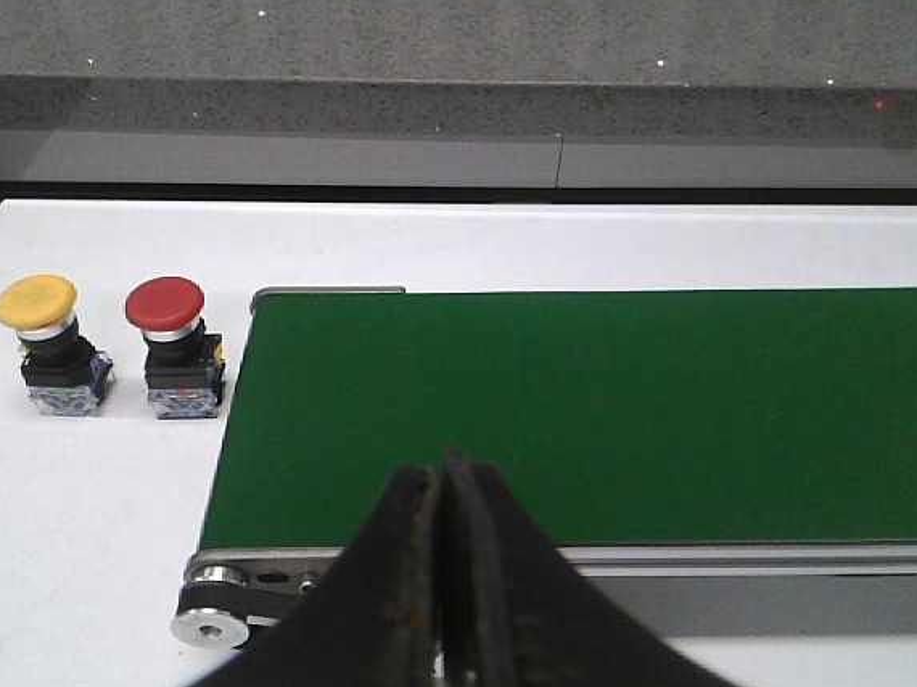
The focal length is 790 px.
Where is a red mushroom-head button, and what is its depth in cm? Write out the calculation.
Position in the image: (163, 304)
Opposite edges: (126, 304), (203, 304)
Size in the image = 203 − 126 = 77 px
Actual size ≈ 3.7 cm
Depth = focal length × actual size ÷ size in the image = 790 × 3.7 ÷ 77 = 38.0 cm
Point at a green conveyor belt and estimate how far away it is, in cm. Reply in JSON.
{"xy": [645, 417], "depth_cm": 34.6}
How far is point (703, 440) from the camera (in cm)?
33.7
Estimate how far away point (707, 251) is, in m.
0.550
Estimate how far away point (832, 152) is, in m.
0.565
